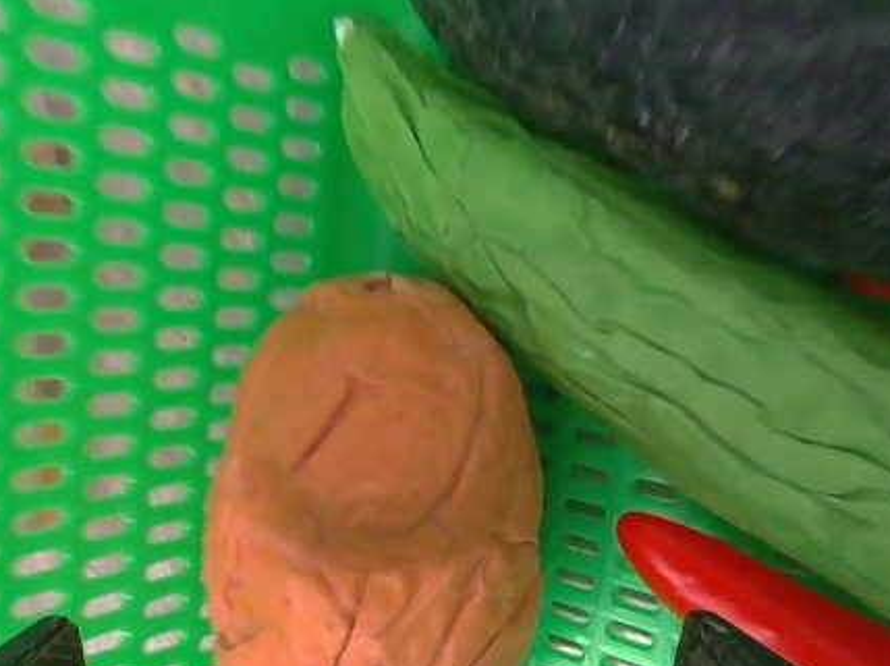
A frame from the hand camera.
After spinning the image half a turn, is the dark purple eggplant at (727, 52) on the right-hand side? Answer: no
If an object sitting exactly at the photo's centre swapped places with the red chili at (810, 642), which way would that object move, left or right? Answer: right
Would tapping the red chili at (810, 642) from the right move it closer to the middle of the image? Answer: yes
